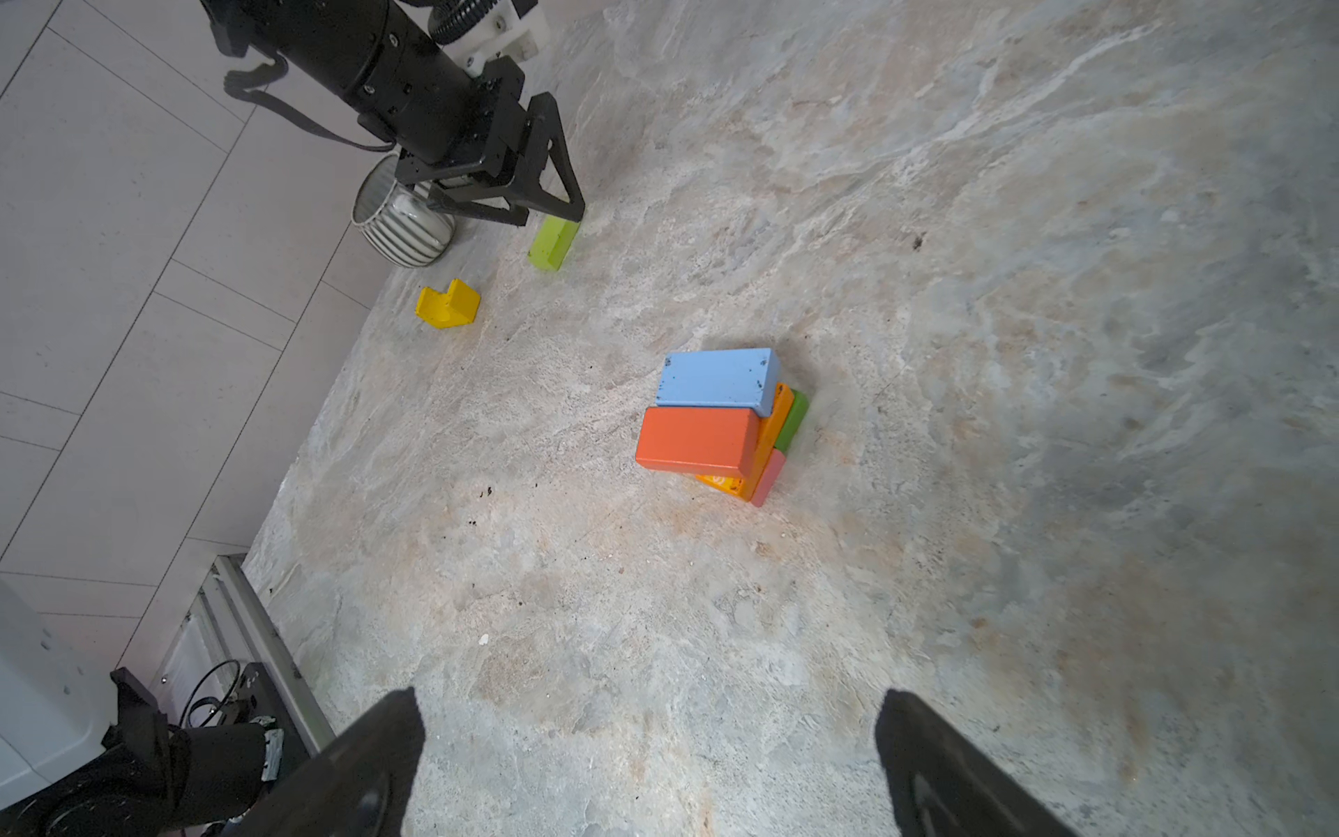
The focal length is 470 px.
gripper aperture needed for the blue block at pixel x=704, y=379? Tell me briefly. Somewhere near 2.8 centimetres.
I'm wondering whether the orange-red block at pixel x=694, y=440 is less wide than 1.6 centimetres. No
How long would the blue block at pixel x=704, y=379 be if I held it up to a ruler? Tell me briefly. Approximately 6.2 centimetres.
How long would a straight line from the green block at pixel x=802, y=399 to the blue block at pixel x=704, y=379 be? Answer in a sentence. It comes to 5.4 centimetres.
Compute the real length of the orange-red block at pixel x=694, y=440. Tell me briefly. 6.1 centimetres, roughly.
